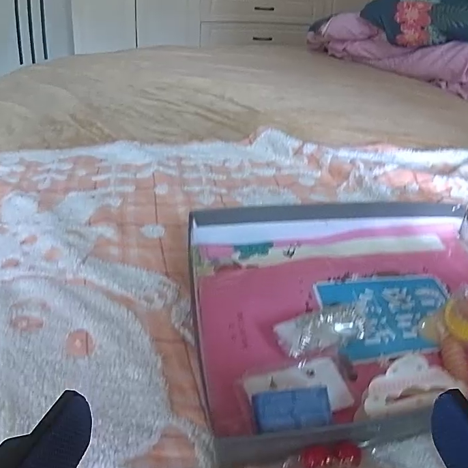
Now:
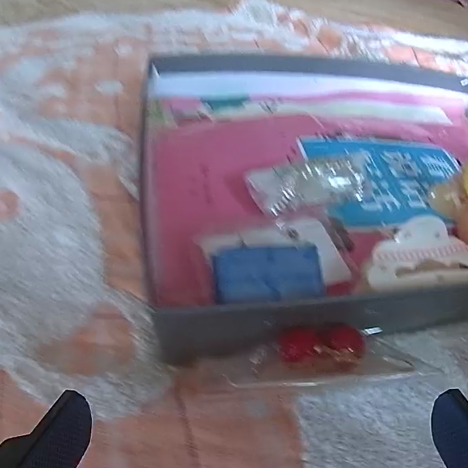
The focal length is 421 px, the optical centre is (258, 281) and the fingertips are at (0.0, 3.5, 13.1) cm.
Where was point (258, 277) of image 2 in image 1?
[285, 412]
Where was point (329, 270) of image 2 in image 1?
[336, 400]
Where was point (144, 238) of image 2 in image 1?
[199, 377]
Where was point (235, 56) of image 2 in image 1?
[260, 208]
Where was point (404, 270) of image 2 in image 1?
[392, 398]
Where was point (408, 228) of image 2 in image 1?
[396, 365]
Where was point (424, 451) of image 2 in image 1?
out of view
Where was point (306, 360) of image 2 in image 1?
[320, 467]
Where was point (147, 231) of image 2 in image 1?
[201, 372]
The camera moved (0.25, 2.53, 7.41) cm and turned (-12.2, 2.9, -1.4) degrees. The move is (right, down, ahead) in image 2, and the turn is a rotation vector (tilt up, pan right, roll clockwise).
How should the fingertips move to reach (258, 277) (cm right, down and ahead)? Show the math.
Same point in image 1: (285, 412)
Lens distortion: too large to triangulate
Depth ≈ 16.2 cm
Right of the camera = (x - centre x) · depth / focal length = (258 - 258) · 16.2 / 421 = 0.0 cm
Down from the camera = (y - centre y) · depth / focal length = (277 - 281) · 16.2 / 421 = -0.2 cm
Offset = (right, down, depth) - fingertips = (0.0, -0.2, 16.2) - (0.0, 3.5, 13.1) = (0.0, -3.7, 3.1) cm
Would the fingertips close on that exact spot? no
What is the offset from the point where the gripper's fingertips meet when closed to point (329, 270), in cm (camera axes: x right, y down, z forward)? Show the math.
Same point in image 1: (336, 400)
Lens distortion: too large to triangulate
Depth ≈ 19.9 cm
Right of the camera = (x - centre x) · depth / focal length = (329 - 258) · 19.9 / 421 = 3.4 cm
Down from the camera = (y - centre y) · depth / focal length = (270 - 281) · 19.9 / 421 = -0.5 cm
Offset = (right, down, depth) - fingertips = (3.4, -0.5, 19.9) - (0.0, 3.5, 13.1) = (3.4, -4.0, 6.8) cm
Would the fingertips close on that exact spot? no
